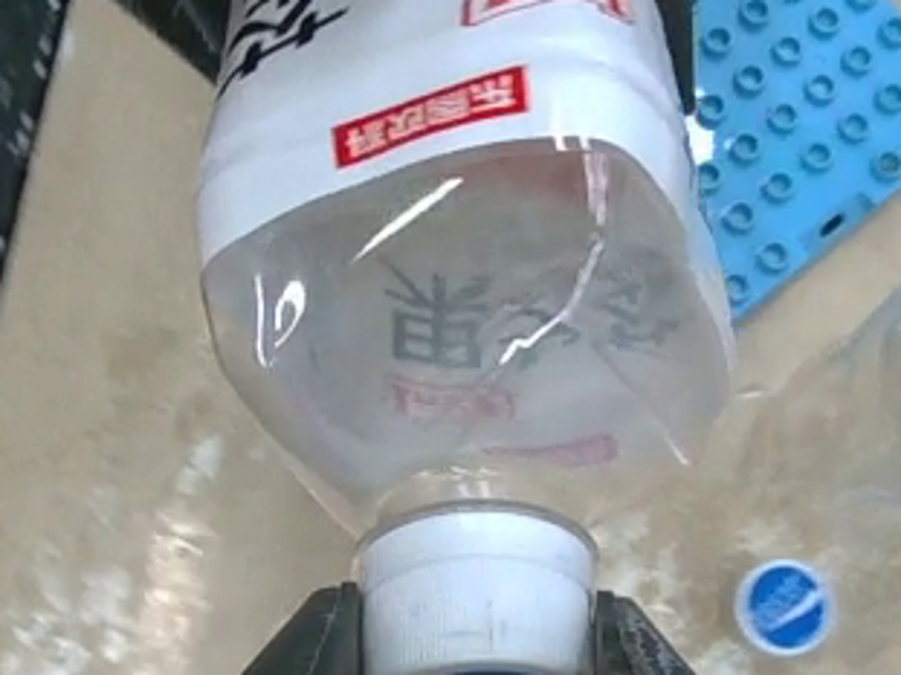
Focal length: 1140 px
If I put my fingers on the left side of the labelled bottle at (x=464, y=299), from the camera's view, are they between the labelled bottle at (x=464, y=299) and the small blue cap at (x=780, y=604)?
no
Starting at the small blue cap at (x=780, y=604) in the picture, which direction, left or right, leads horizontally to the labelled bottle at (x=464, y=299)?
left
